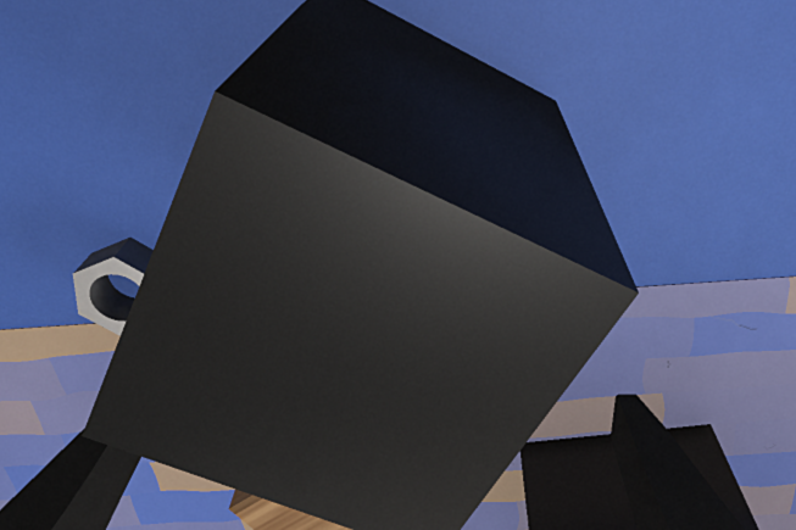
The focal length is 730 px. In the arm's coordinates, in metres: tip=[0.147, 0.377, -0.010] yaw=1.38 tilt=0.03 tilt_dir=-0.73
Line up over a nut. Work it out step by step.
Nut: pixel (101, 290)
Going straight down, the gripper lands at: (395, 292)
Offset right in the picture ≈ -0.059 m
Offset up in the picture ≈ 0.003 m
Picture right, in the arm's axes = (cos(yaw), sin(yaw)) = (cos(1.38), sin(1.38)) = (0.190, 0.982)
Picture up, in the arm's axes = (-sin(yaw), cos(yaw)) = (-0.982, 0.190)
Move = offset right · picture right + offset up · picture up = -0.059 · (0.190, 0.982) + 0.003 · (-0.982, 0.190) = (-0.014, -0.057) m
Goal = tip + move = (0.147, 0.377) + (-0.014, -0.057) = (0.133, 0.320) m
Distance to move = √((-0.014)² + (-0.057)²) = 0.059 m
Lined up to begin with (within 0.02 m)? 0.059 ≥ 0.02, so no
